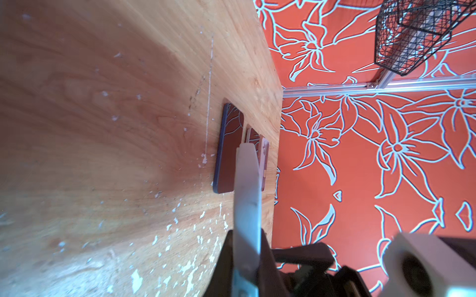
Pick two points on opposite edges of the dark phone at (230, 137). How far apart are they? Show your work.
Real size ≈ 14.6 cm
Endpoints: (222, 192), (235, 106)
Size in the image = √((235 - 222)² + (192 - 106)²) = 87 px
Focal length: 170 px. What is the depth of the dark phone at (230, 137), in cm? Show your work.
Distance from the camera = focal length · real size / size in the image = 170 · 14.6 / 87 = 28.5 cm
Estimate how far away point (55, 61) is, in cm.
10.2
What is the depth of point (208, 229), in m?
0.264
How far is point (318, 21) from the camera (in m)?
0.465
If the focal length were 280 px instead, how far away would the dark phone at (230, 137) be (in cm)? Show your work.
Distance from the camera = focal length · real size / size in the image = 280 · 14.6 / 87 = 47.0 cm
